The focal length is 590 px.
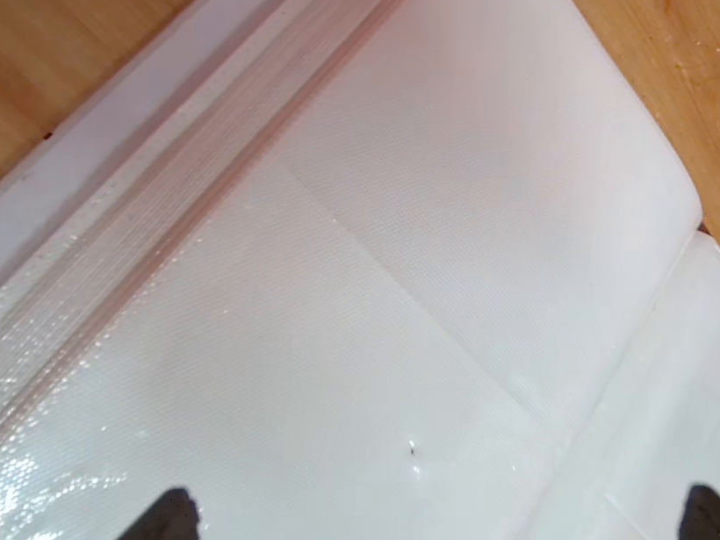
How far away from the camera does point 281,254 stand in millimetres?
187

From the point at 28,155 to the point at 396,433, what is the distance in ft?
0.431

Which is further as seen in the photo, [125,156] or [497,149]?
[497,149]

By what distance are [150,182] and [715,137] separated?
264 mm

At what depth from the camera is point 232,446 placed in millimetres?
188

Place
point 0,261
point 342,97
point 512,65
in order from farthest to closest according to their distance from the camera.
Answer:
1. point 512,65
2. point 342,97
3. point 0,261

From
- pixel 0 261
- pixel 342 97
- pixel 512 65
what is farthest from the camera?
pixel 512 65

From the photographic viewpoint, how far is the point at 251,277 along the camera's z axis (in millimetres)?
185

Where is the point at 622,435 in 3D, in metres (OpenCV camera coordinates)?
(0.116, 0.067, 0.257)

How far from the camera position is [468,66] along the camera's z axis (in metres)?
0.204

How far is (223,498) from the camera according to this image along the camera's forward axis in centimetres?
18.8

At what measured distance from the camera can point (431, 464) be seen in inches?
8.26

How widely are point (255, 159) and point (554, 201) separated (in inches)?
4.62

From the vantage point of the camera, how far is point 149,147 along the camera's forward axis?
0.170 metres

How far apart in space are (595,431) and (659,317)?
6.0 centimetres

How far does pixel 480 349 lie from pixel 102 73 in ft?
0.476

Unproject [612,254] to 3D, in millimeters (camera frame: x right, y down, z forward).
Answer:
(108, -7, 242)

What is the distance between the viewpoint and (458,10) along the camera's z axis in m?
0.200

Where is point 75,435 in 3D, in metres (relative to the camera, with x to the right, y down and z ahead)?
(-0.073, 0.039, 0.173)

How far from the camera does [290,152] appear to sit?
0.184 metres

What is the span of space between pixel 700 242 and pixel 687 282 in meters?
0.019

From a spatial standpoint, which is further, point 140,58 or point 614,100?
point 614,100

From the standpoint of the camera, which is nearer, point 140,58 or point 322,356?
point 140,58
